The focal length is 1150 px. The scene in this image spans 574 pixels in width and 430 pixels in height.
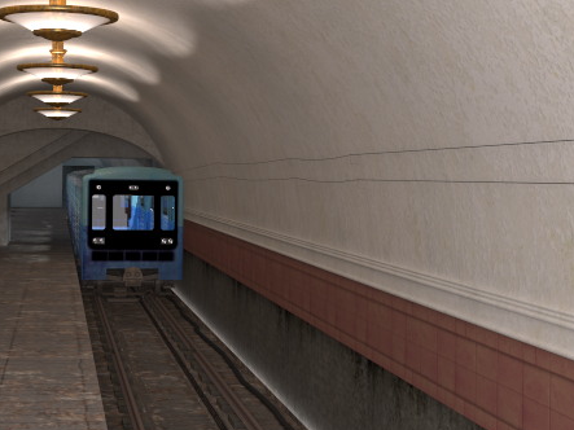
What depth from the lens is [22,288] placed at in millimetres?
19336

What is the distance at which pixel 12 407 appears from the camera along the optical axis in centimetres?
956

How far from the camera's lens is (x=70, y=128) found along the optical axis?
2861 cm

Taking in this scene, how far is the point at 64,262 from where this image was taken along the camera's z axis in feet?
82.3

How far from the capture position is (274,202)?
49.4ft

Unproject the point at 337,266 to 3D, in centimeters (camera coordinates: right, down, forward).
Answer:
(51, 52, 1180)

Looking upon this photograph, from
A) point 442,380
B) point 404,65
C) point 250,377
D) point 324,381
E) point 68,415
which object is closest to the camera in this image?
point 404,65

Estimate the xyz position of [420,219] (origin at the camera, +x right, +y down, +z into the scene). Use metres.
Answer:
(1.03, 0.03, 9.04)

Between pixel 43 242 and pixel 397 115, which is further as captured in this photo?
pixel 43 242

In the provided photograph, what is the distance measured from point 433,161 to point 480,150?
972 millimetres

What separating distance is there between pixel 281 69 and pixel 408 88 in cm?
327

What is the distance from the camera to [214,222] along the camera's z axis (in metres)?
20.9

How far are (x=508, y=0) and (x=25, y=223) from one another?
130 ft

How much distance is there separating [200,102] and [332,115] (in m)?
7.05

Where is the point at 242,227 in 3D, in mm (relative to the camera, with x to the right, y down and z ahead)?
(-681, 187, 17642)

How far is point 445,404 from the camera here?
8.94 meters

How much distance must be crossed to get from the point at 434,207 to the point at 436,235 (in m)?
0.22

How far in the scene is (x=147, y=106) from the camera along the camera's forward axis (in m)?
23.8

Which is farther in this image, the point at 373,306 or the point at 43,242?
the point at 43,242

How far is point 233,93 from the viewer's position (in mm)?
14512

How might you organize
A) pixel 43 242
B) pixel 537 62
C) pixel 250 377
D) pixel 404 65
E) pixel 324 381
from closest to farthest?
pixel 537 62 → pixel 404 65 → pixel 324 381 → pixel 250 377 → pixel 43 242

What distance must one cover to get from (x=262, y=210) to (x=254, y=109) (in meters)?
2.36

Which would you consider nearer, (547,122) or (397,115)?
(547,122)
